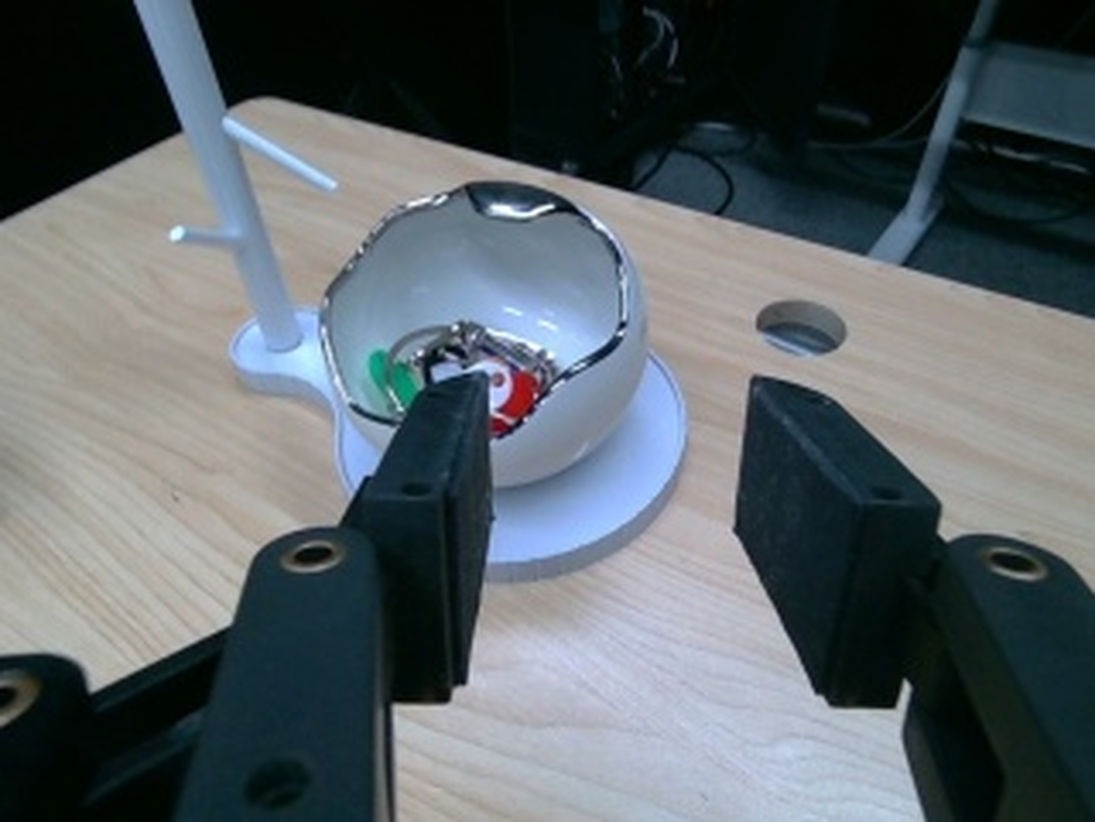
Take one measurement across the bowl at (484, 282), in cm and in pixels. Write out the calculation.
Real size ≈ 13.8 cm
Opposite edges: (337, 278), (640, 376)
Apparent size = √((640 - 337)² + (376 - 278)²) = 318 px
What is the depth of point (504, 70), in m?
1.63
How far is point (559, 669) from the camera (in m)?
0.28
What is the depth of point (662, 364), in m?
0.38
